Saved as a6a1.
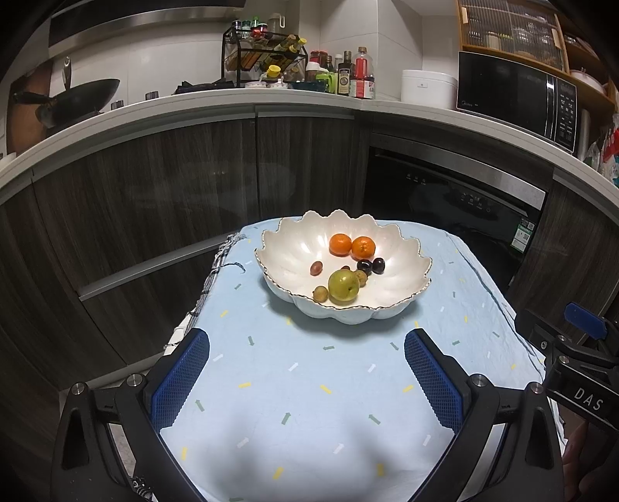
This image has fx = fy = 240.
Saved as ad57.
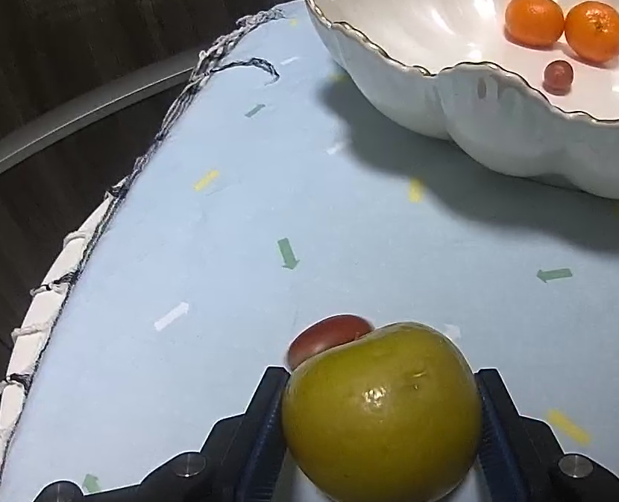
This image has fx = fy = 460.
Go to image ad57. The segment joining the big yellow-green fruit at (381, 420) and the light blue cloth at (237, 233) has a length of 12.0 centimeters.
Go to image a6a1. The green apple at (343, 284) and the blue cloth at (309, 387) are 15.1 centimeters apart.
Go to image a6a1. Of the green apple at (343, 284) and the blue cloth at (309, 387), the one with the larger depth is the green apple.
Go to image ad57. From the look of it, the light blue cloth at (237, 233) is 18.9 centimeters from the camera.
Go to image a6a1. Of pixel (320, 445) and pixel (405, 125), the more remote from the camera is pixel (405, 125).
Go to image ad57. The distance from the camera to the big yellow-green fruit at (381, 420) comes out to 8.5 centimeters.
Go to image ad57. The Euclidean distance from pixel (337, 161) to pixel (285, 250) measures 6.0 centimeters.
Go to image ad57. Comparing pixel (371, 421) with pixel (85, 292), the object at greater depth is pixel (85, 292).
